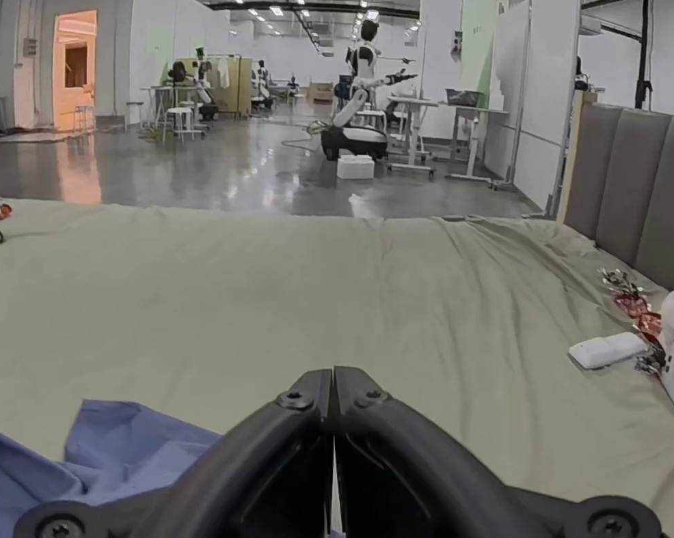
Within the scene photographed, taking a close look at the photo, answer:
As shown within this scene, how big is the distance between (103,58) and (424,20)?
5361 millimetres

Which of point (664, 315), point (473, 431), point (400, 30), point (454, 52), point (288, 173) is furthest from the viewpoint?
point (400, 30)

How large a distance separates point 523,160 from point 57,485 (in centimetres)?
342.2

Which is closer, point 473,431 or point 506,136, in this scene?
point 473,431

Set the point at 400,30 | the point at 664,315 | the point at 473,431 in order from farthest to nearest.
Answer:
1. the point at 400,30
2. the point at 664,315
3. the point at 473,431

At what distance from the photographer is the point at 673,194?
1.852ft

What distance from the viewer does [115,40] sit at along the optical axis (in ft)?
16.65

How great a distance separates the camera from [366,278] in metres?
0.69

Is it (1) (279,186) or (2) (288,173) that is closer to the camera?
(1) (279,186)

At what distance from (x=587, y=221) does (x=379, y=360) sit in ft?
2.42

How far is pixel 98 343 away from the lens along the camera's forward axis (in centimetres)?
45.5

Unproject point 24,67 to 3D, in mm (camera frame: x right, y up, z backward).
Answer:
(-5592, 3265, -4740)

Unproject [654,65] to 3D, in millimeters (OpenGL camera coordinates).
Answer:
(5945, 3471, -4884)

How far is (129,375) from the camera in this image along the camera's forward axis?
0.41 meters

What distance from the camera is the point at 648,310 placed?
1.806ft

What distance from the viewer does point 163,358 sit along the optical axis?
1.489 feet

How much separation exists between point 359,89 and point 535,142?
73.91 inches

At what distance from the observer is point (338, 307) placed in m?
0.59

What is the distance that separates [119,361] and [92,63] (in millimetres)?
7391

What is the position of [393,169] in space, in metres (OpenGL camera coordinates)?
(0.566, 0.984, -3.758)

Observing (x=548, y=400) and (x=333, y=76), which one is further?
(x=333, y=76)

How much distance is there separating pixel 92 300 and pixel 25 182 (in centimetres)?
370.8

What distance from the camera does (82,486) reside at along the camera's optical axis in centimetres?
26.9
